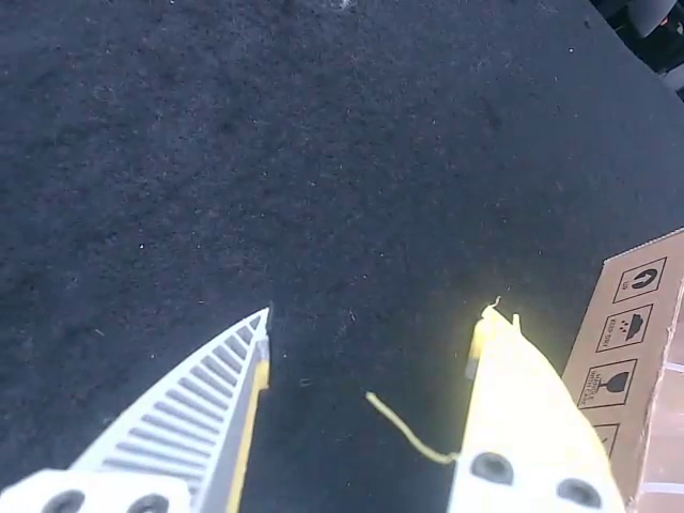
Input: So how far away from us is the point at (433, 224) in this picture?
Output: approx. 22 cm
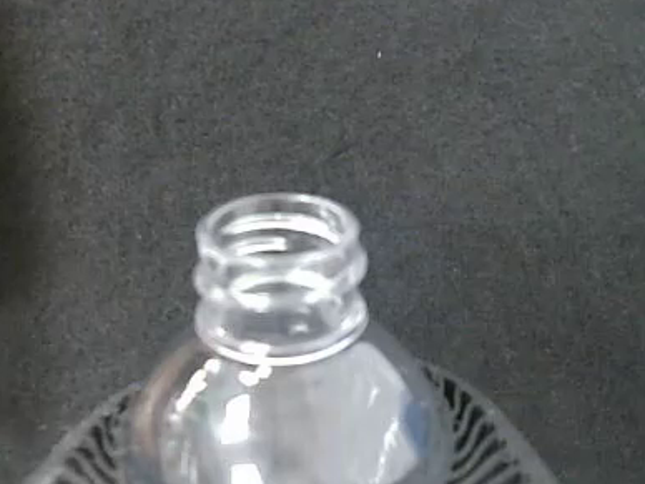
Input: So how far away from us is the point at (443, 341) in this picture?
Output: approx. 20 cm
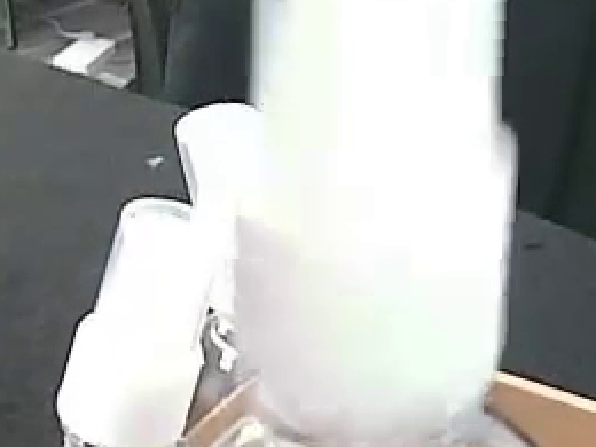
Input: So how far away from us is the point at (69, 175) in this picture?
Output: approx. 56 cm
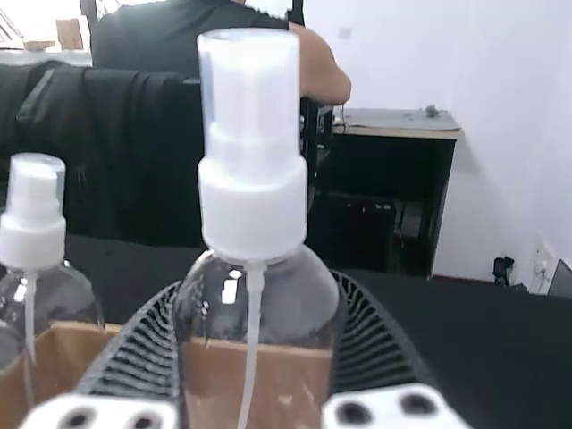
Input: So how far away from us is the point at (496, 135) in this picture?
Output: approx. 147 cm
